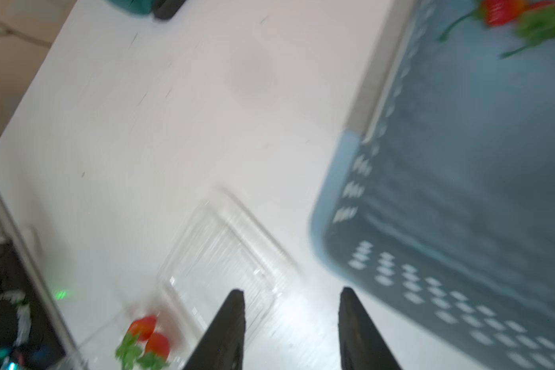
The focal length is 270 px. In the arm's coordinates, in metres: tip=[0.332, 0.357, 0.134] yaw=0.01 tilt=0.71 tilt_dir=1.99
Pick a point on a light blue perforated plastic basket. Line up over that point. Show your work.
Light blue perforated plastic basket: at (477, 208)
Where the gripper would land: (333, 254)
Offset right in the picture ≈ 0.099 m
Offset up in the picture ≈ 0.034 m
Picture right, in the arm's axes = (cos(yaw), sin(yaw)) = (cos(0.01), sin(0.01)) = (1.000, 0.010)
Picture up, in the arm's axes = (-sin(yaw), cos(yaw)) = (-0.010, 1.000)
Move = offset right × picture right + offset up × picture up = 0.099 × (1.000, 0.010) + 0.034 × (-0.010, 1.000) = (0.099, 0.035) m
New position = tip + move = (0.332, 0.357) + (0.099, 0.035) = (0.431, 0.392) m
Distance to move = √(0.099² + 0.035²) = 0.105 m
Already lined up (within 0.02 m)? 0.105 ≥ 0.02, so no
